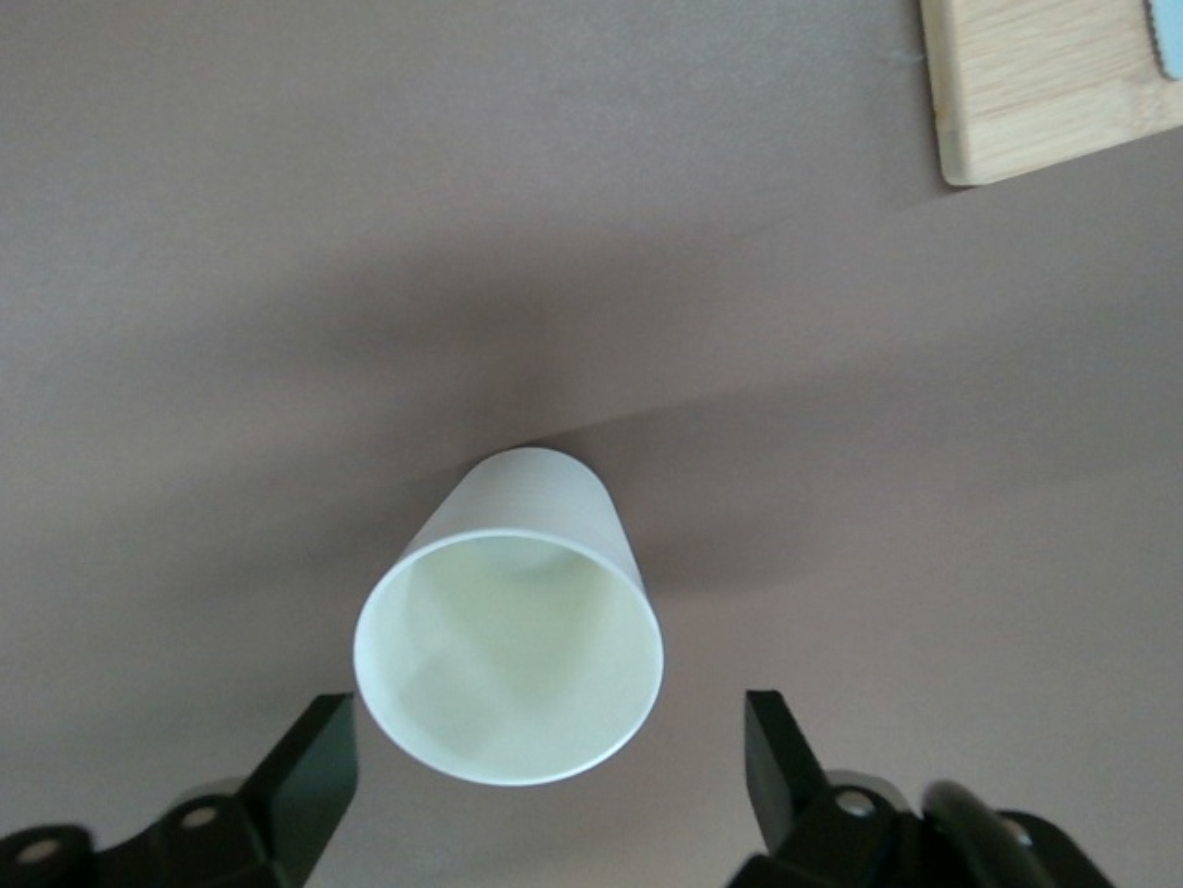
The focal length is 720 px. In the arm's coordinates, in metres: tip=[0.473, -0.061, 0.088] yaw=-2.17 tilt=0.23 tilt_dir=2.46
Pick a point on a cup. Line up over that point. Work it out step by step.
Cup: at (507, 642)
Spot straight below the gripper: (566, 525)
Offset right in the picture ≈ -0.018 m
Offset up in the picture ≈ -0.023 m
Picture right, in the arm's axes = (cos(yaw), sin(yaw)) = (cos(-2.17), sin(-2.17)) = (-0.564, -0.826)
Picture up, in the arm's axes = (-sin(yaw), cos(yaw)) = (0.826, -0.564)
Move = offset right × picture right + offset up × picture up = -0.018 × (-0.564, -0.826) + (-0.023) × (0.826, -0.564) = (-0.009, 0.028) m
New position = tip + move = (0.473, -0.061) + (-0.009, 0.028) = (0.464, -0.033) m
Distance to move = √((-0.009)² + 0.028²) = 0.029 m
Lined up before moving (within 0.02 m)? 0.029 ≥ 0.02, so no
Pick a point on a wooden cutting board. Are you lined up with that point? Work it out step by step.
Wooden cutting board: at (1041, 82)
Spot straight below the gripper: (566, 525)
Offset right in the picture ≈ 0.130 m
Offset up in the picture ≈ 0.139 m
Picture right, in the arm's axes = (cos(yaw), sin(yaw)) = (cos(-2.17), sin(-2.17)) = (-0.564, -0.826)
Picture up, in the arm's axes = (-sin(yaw), cos(yaw)) = (0.826, -0.564)
Move = offset right × picture right + offset up × picture up = 0.130 × (-0.564, -0.826) + 0.139 × (0.826, -0.564) = (0.041, -0.186) m
New position = tip + move = (0.473, -0.061) + (0.041, -0.186) = (0.514, -0.247) m
Distance to move = √(0.041² + (-0.186)²) = 0.190 m
Lined up (within 0.02 m)? 0.190 ≥ 0.02, so no
